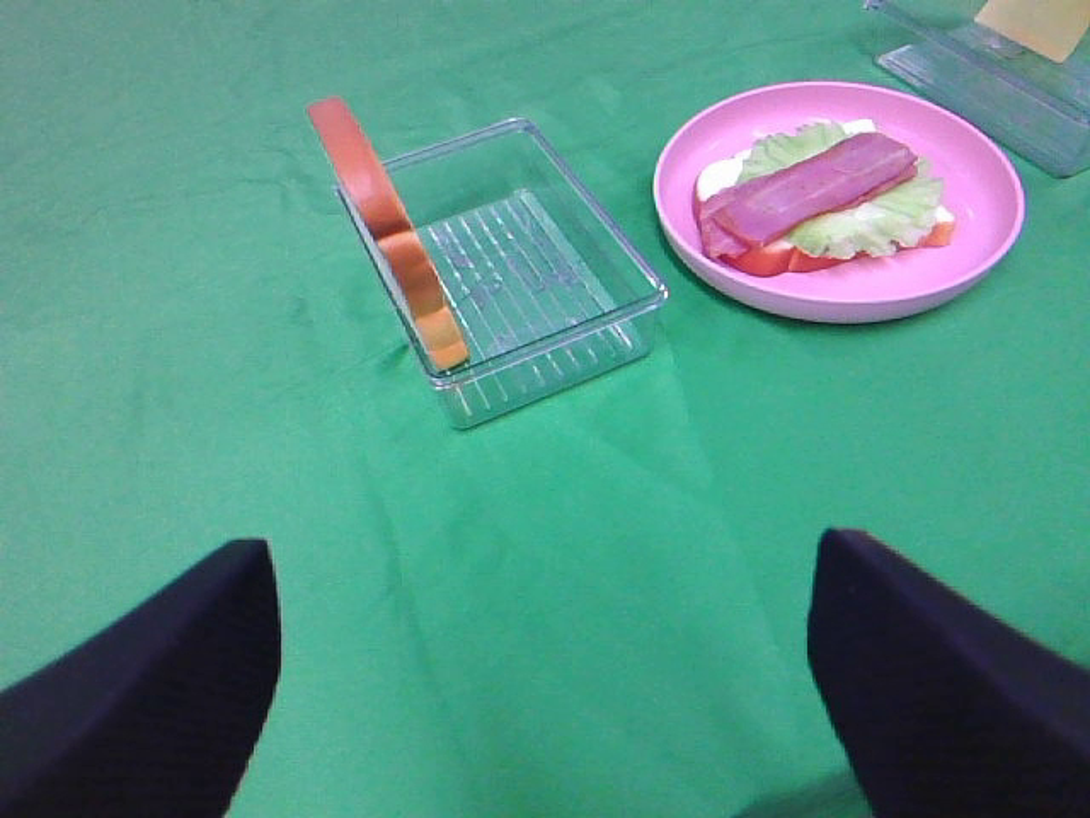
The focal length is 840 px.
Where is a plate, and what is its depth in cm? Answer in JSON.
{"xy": [860, 290], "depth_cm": 48.3}
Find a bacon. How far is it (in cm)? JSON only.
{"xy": [755, 212], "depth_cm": 48.9}
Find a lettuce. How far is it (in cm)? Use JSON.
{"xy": [891, 222], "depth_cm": 48.7}
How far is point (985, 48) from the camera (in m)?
0.639
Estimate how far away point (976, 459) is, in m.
0.410
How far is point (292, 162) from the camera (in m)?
0.619
